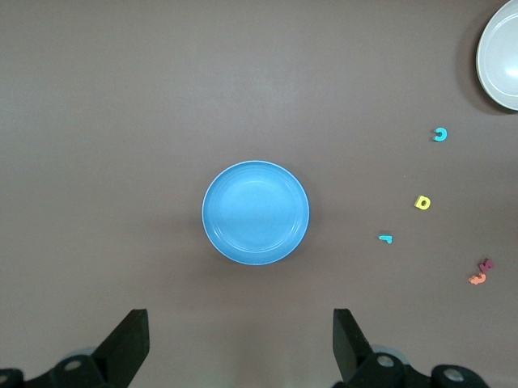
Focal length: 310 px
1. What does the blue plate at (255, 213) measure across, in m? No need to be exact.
0.20 metres
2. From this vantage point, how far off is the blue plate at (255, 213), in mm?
598 millimetres
